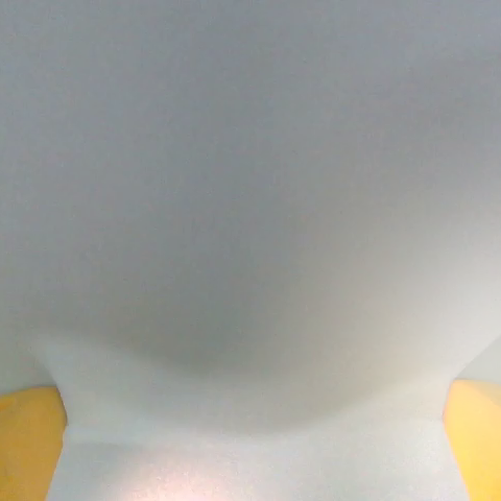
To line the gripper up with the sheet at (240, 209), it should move 0.1 inches left and 1.9 inches up.
